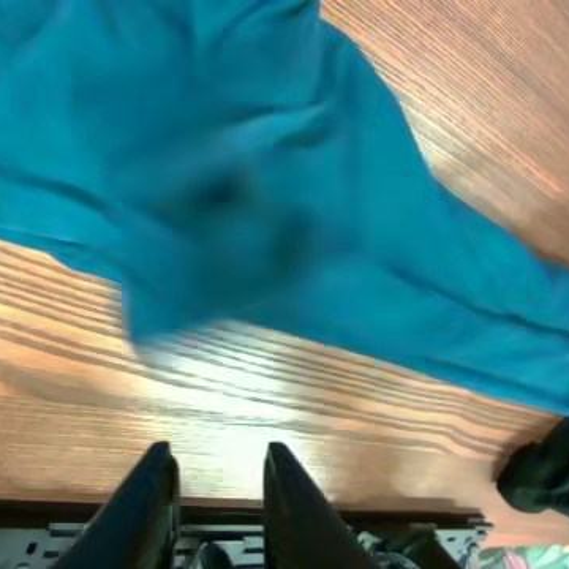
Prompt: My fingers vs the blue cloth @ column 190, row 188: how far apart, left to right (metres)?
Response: Left 0.019 metres

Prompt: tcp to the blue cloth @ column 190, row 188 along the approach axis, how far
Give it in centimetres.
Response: 22.0 centimetres

